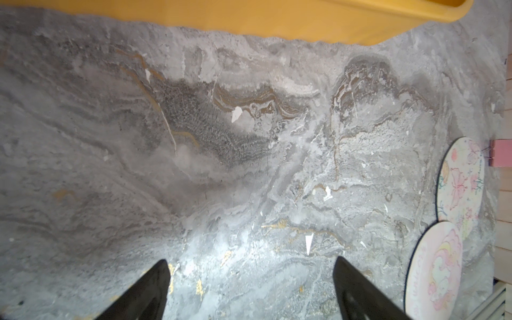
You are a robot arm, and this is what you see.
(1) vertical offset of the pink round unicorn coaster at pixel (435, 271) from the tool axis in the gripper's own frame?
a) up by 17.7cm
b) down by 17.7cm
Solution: b
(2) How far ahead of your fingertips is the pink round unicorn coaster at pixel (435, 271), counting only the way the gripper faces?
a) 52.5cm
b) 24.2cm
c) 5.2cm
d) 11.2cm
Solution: d
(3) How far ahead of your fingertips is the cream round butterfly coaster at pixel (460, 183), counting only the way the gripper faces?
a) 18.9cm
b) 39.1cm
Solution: a
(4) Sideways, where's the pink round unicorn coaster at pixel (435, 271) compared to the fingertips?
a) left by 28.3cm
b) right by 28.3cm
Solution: b
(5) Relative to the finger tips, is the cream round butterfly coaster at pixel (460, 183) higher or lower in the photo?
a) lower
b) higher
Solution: b
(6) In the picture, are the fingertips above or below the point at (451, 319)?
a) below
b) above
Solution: b
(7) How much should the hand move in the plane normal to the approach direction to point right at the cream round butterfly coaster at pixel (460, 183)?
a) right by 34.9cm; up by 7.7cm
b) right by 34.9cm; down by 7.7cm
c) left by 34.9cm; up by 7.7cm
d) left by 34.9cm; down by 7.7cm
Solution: b
